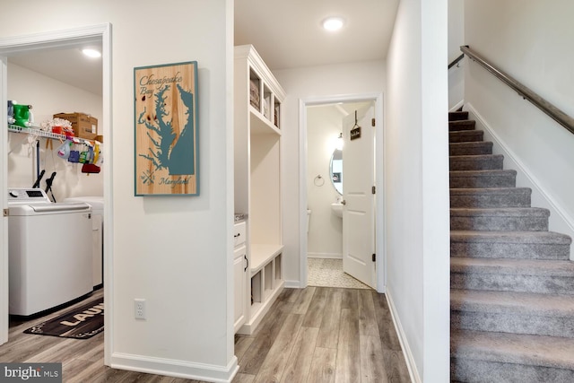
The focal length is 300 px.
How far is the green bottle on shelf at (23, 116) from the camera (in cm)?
278.3
